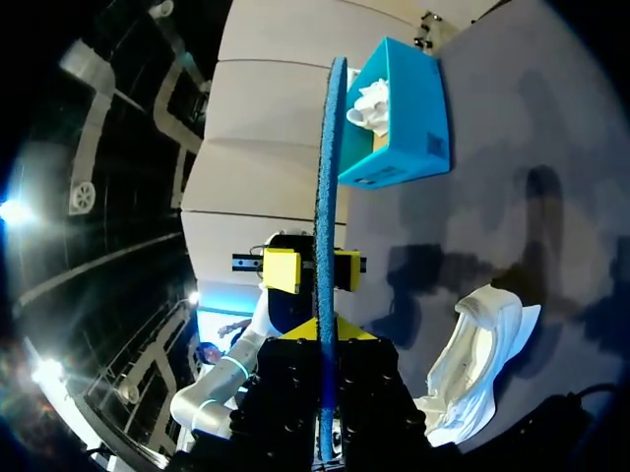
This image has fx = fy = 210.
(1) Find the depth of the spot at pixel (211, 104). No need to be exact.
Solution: 4 ft
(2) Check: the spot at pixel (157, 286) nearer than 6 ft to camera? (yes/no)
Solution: No
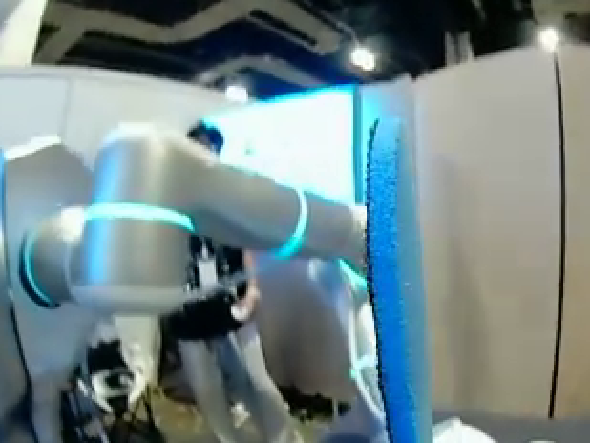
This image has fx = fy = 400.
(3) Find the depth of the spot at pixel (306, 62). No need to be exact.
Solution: 16 ft
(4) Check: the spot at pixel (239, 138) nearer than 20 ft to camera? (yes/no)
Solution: Yes
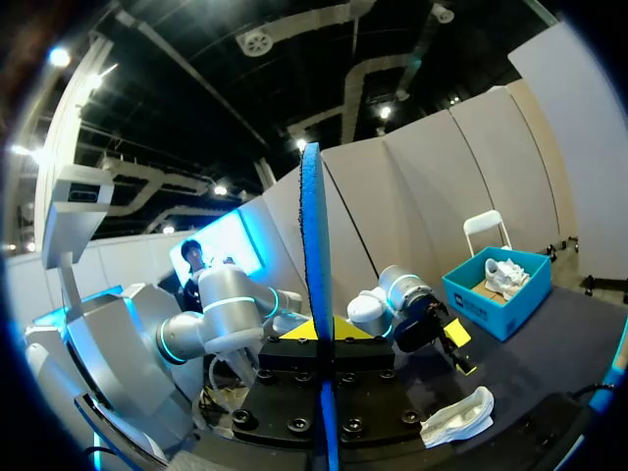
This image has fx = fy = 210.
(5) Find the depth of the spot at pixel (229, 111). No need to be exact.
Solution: 10 ft
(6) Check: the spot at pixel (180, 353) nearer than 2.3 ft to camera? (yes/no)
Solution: Yes
